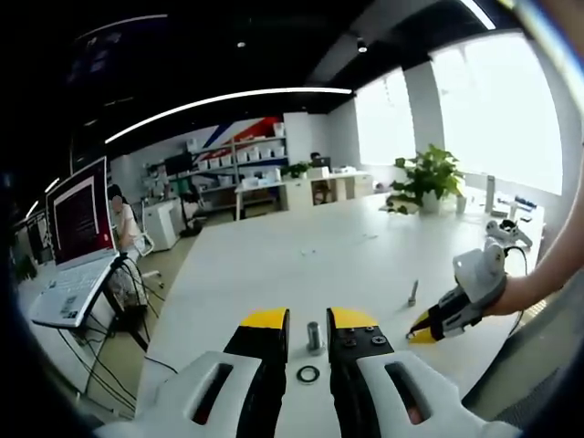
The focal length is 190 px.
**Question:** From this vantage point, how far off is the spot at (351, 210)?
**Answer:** 3.4 ft

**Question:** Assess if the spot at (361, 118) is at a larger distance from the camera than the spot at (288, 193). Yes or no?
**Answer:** yes

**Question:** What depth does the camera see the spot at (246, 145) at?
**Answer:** 16.1 ft

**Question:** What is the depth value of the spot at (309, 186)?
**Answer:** 10.0 ft

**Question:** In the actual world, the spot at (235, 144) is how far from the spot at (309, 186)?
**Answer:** 10.0 ft

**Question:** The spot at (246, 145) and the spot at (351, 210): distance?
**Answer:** 15.7 ft

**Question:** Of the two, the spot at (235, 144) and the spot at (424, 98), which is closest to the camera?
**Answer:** the spot at (424, 98)

